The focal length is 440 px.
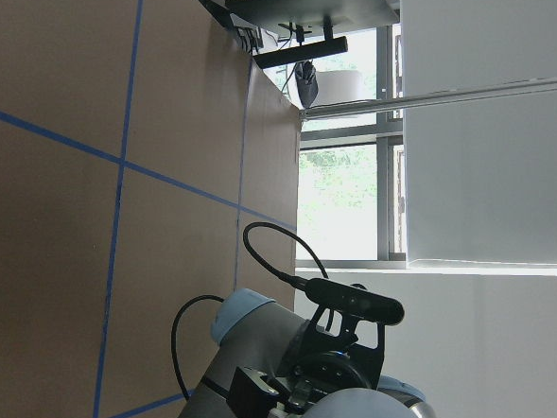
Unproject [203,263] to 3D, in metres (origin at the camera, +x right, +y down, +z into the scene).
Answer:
(-0.155, 0.113, 0.913)

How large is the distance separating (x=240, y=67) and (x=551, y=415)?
2020mm

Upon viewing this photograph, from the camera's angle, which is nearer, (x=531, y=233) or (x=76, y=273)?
(x=76, y=273)

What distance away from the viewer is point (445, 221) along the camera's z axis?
222.6 cm

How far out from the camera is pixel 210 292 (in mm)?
937

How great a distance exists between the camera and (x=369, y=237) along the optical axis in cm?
263.2

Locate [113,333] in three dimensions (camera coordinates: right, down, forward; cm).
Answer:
(-25.4, 19.2, 67.7)

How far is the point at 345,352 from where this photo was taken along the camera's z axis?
15.42 inches

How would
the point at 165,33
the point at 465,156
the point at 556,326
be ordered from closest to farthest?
the point at 165,33
the point at 556,326
the point at 465,156

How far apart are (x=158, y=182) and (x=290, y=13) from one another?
55.0cm

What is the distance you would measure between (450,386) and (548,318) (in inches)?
21.87

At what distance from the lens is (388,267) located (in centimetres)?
245.7

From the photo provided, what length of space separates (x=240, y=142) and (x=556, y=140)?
1701 millimetres

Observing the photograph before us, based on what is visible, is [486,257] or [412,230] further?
[412,230]

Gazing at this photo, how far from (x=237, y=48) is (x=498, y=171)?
5.233 feet

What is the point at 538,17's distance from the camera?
2137 millimetres

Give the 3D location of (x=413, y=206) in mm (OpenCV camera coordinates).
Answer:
(711, -12, 2302)

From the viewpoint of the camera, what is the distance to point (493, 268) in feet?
6.928

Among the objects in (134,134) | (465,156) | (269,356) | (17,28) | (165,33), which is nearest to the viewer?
(269,356)

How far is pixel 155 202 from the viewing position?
2.549ft

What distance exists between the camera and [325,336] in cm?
40.3

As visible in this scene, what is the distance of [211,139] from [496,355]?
182.3cm

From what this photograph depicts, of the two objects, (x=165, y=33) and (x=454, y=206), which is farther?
(x=454, y=206)
